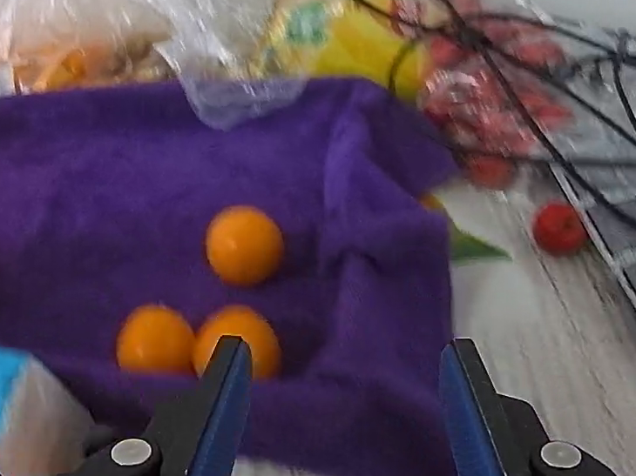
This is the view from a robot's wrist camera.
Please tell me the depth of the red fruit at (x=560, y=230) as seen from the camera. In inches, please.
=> Depth: 9.8 in.
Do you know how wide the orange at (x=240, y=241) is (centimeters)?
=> 3.4 cm or so.
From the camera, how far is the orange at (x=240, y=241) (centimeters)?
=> It's about 22.8 cm away.
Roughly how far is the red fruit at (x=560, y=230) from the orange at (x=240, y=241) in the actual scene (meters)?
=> About 0.151 m.
